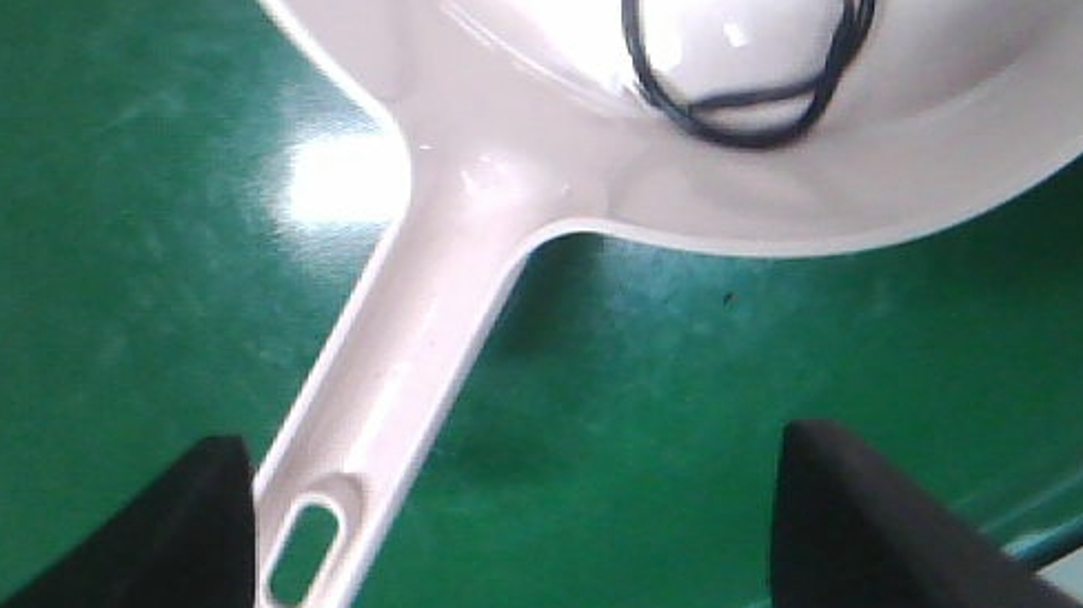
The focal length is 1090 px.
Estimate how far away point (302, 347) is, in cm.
32.5
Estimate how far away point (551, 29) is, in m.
0.28
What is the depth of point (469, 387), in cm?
31.1
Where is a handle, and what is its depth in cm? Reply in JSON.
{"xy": [349, 449], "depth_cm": 24.1}
